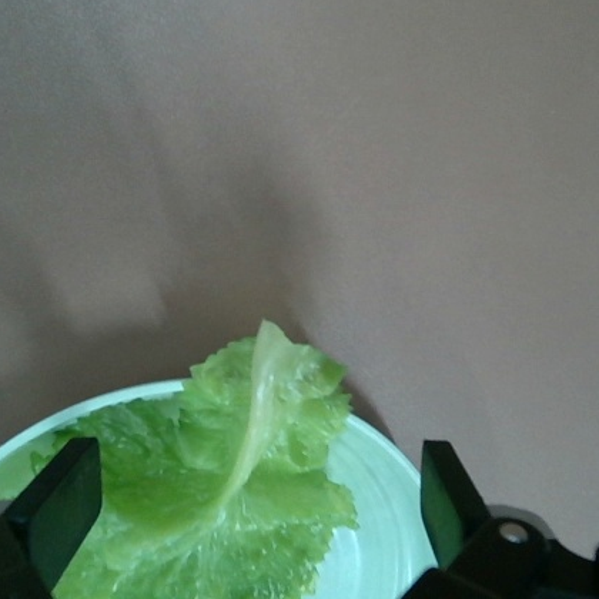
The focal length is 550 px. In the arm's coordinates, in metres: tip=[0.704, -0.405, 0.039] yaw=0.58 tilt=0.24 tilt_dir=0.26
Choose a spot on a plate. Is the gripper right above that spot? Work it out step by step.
Plate: pixel (394, 487)
Going straight down, the gripper lands at: (255, 455)
Gap right in the picture ~ 0.055 m
Gap up in the picture ~ -0.030 m
Picture right, in the arm's axes = (cos(yaw), sin(yaw)) = (cos(0.58), sin(0.58)) = (0.836, 0.548)
Picture up, in the arm's axes = (-sin(yaw), cos(yaw)) = (-0.548, 0.836)
Move = gap right * picture right + gap up * picture up = 0.055 * (0.836, 0.548) + (-0.030) * (-0.548, 0.836) = (0.062, 0.005) m
Goal = tip + move = (0.704, -0.405) + (0.062, 0.005) = (0.766, -0.400) m
Distance to move = sqrt(0.062**2 + 0.005**2) = 0.062 m
Lined up (within 0.02 m)? 0.062 >= 0.02, so no
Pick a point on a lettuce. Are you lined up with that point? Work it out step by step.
Lettuce: pixel (221, 487)
Going straight down, the gripper lands at: (255, 455)
Gap right in the picture ~ -0.011 m
Gap up in the picture ~ -0.015 m
Picture right, in the arm's axes = (cos(yaw), sin(yaw)) = (cos(0.58), sin(0.58)) = (0.836, 0.548)
Picture up, in the arm's axes = (-sin(yaw), cos(yaw)) = (-0.548, 0.836)
Move = gap right * picture right + gap up * picture up = -0.011 * (0.836, 0.548) + (-0.015) * (-0.548, 0.836) = (-0.001, -0.019) m
Goal = tip + move = (0.704, -0.405) + (-0.001, -0.019) = (0.703, -0.424) m
Distance to move = sqrt((-0.001)**2 + (-0.019)**2) = 0.019 m
Lined up (within 0.02 m)? 0.019 < 0.02, so yes
